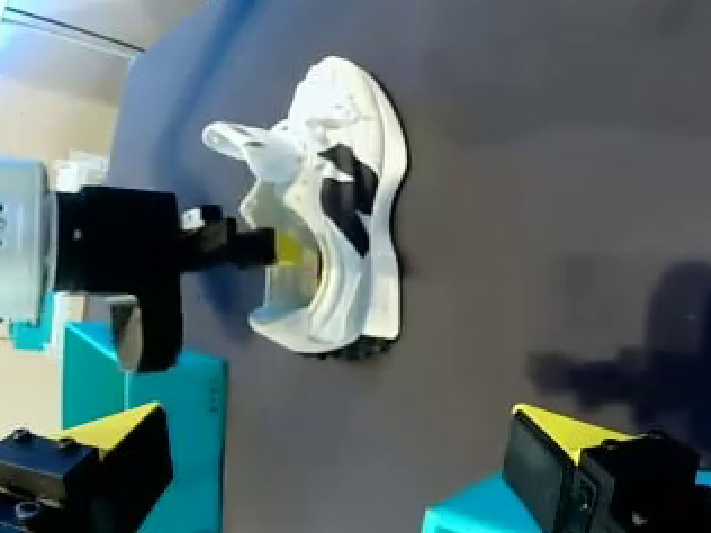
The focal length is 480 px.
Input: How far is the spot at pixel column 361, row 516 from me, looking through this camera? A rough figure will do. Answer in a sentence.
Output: The spot at pixel column 361, row 516 sits 42 centimeters from the camera.
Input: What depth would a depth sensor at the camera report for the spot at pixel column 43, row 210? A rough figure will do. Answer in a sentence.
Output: The distance from the camera to the spot at pixel column 43, row 210 is 21 centimeters.
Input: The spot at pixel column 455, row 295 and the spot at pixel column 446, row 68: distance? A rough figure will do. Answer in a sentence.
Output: The distance from the spot at pixel column 455, row 295 to the spot at pixel column 446, row 68 is 21 centimeters.
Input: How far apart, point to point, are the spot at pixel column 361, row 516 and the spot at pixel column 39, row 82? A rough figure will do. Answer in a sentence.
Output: The direct distance between the spot at pixel column 361, row 516 and the spot at pixel column 39, row 82 works out to 231 centimeters.
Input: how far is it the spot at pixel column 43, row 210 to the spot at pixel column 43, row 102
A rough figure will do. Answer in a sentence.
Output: The actual distance between the spot at pixel column 43, row 210 and the spot at pixel column 43, row 102 is close to 221 centimeters.
